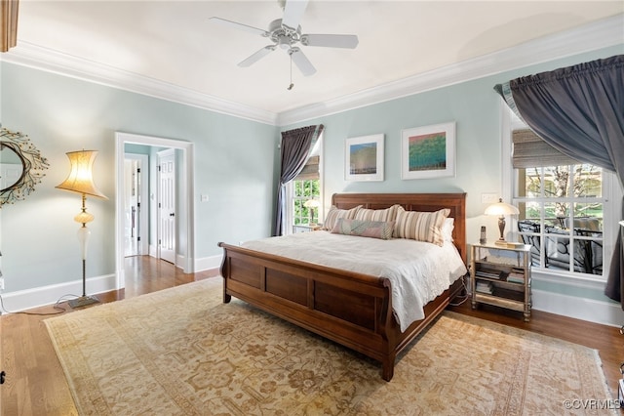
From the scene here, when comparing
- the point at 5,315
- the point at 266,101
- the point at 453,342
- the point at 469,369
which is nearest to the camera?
the point at 469,369

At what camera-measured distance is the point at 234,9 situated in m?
2.53

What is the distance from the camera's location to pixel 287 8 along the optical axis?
209cm

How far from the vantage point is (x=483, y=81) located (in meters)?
3.49

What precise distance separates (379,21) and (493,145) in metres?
1.98

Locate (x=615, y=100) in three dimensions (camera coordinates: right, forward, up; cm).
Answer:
(281, 262, 100)

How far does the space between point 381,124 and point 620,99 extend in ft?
8.32

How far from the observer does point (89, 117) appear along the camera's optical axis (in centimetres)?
363

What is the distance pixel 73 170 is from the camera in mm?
3291

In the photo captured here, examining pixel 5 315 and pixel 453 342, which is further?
pixel 5 315

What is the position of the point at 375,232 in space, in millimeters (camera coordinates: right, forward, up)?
(804, 3562, -313)

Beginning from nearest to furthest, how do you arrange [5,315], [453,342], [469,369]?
1. [469,369]
2. [453,342]
3. [5,315]

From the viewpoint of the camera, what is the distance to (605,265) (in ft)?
9.39

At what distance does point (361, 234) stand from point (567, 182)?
2317 mm

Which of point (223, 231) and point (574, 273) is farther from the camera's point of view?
point (223, 231)

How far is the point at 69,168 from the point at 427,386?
4428 mm

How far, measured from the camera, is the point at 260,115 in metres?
5.58

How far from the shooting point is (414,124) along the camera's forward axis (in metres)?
4.07

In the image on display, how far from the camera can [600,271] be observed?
2943 millimetres

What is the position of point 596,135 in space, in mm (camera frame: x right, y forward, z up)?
(2739, 2727, 700)

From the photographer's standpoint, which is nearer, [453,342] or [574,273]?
[453,342]

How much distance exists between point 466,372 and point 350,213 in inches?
99.1

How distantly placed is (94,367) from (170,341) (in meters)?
0.53
